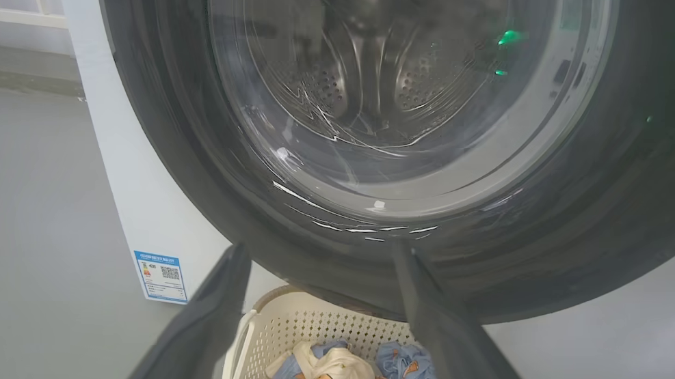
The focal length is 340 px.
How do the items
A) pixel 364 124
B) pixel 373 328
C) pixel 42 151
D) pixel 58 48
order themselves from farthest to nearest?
pixel 58 48
pixel 42 151
pixel 373 328
pixel 364 124

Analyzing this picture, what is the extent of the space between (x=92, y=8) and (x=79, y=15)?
1.8cm

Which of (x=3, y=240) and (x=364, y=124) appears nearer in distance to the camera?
(x=364, y=124)

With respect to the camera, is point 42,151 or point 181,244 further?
point 42,151

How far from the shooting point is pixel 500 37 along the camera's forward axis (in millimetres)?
343

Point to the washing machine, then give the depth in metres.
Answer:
[120, 177], 0.414 metres

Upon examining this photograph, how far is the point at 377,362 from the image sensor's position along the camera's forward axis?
50.3 centimetres

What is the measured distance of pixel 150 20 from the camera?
0.980 feet

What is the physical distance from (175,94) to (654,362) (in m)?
0.952

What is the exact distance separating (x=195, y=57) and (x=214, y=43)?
2.3 centimetres

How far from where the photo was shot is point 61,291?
0.557 meters

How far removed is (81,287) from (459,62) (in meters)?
0.694

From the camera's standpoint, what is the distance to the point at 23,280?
564 millimetres

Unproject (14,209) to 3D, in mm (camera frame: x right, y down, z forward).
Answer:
(-711, 42, 701)

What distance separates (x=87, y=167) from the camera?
870 mm

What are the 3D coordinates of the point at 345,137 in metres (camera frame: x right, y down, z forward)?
(0.010, -0.062, 0.411)

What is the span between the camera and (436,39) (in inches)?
14.14

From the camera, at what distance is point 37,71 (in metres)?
1.144
